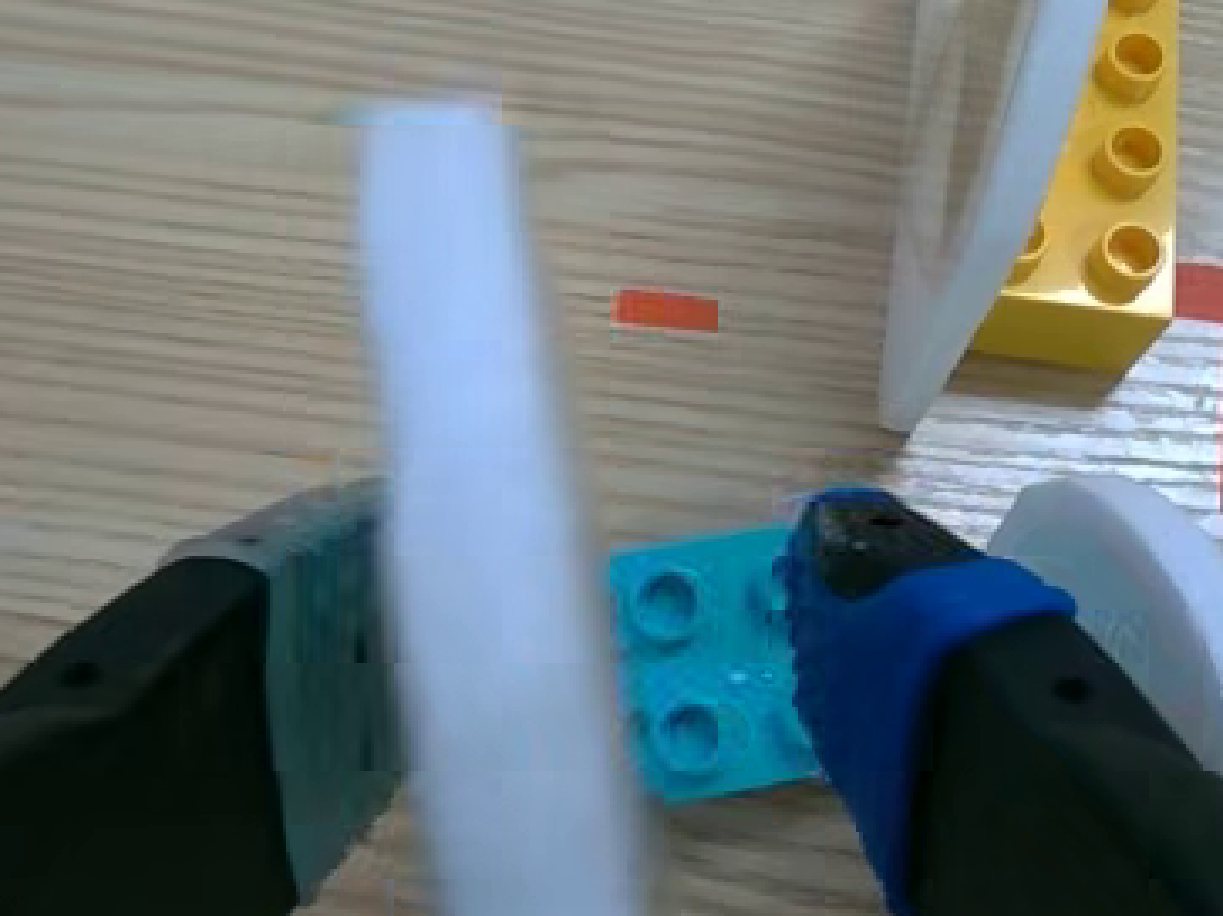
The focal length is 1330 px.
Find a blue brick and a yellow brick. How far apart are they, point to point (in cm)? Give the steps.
Blue brick: at (699, 604), depth ≈ 16.8 cm
Yellow brick: at (1089, 298), depth ≈ 18.8 cm
Offset in the image plane ≈ 6.9 cm
Depth offset = 18.8 - 16.8 = 2.0 cm
Distance = √(offset in the image plane² + depth offset²) = √(6.9² + 2.0²) = 7.2 cm
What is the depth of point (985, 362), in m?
0.21
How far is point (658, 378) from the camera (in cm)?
20.6
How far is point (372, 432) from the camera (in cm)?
20.2
